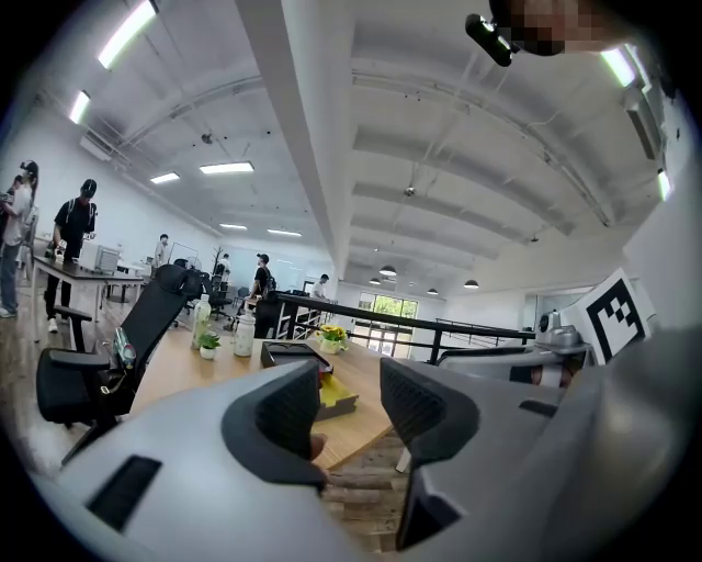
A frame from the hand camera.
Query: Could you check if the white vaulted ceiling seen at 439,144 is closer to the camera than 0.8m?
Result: no
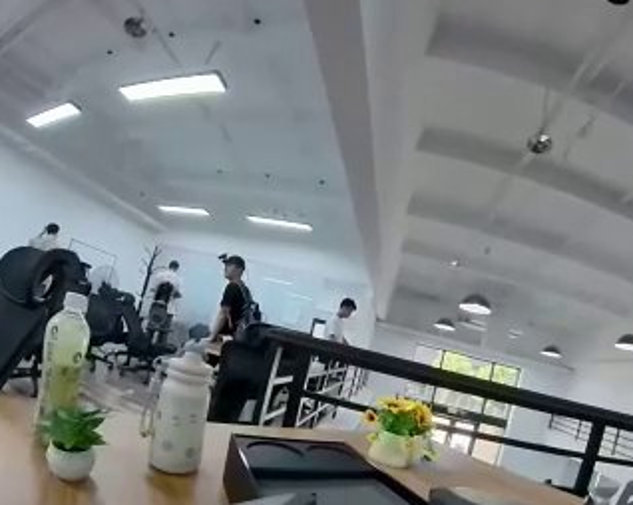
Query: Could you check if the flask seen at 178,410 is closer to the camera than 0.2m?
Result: no
